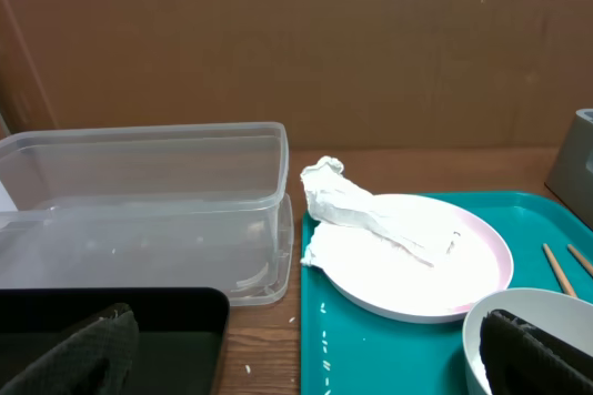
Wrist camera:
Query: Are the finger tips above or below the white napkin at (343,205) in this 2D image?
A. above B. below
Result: B
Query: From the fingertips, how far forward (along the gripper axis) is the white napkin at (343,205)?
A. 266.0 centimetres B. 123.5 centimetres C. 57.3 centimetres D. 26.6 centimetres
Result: D
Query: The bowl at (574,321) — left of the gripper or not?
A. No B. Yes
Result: A
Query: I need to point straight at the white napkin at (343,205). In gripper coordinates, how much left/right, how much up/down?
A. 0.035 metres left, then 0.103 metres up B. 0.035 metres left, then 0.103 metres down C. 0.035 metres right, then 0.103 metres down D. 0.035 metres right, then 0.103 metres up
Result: C
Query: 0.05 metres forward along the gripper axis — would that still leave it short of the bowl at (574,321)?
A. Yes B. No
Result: A
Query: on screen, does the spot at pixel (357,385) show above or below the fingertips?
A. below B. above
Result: A
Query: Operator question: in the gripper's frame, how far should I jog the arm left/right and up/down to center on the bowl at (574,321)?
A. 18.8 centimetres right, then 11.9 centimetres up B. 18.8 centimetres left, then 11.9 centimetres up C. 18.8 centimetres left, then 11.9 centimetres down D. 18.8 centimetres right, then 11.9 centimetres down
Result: D
